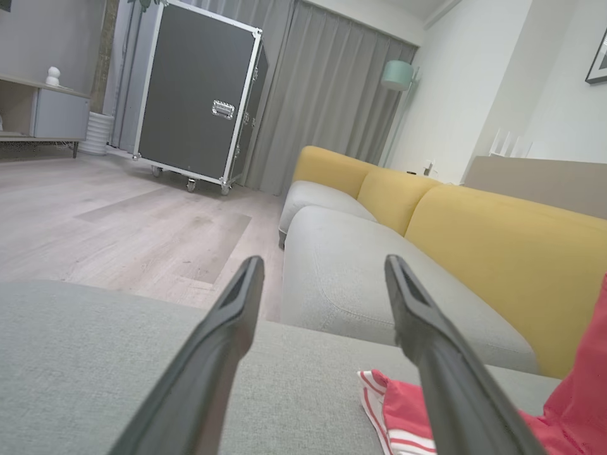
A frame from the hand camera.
Operator: What's the extra depth of the spot at pixel (339, 84) beyond the spot at pixel (523, 254)?
Robot: Roughly 2.58 m.
Operator: What's the extra depth of the spot at pixel (343, 188) beyond the spot at pixel (64, 101)?
Robot: Roughly 0.65 m.
Operator: What's the extra depth of the spot at pixel (243, 134) beyond the spot at pixel (329, 408)?
Robot: Roughly 2.45 m.
Operator: Can you tell how far the spot at pixel (36, 189) is from the camera?
Robot: Roughly 1.65 m.
Operator: Could you tell me how far apart the spot at pixel (36, 189) and the spot at pixel (343, 188) really are?
Robot: Roughly 2.12 m.
Operator: how far away is the spot at pixel (64, 101) from the spot at pixel (329, 408)
Robot: Roughly 2.72 m.
Operator: Quick check: how far is the spot at pixel (339, 84) from the spot at pixel (243, 134)?
Robot: Roughly 1.39 m.
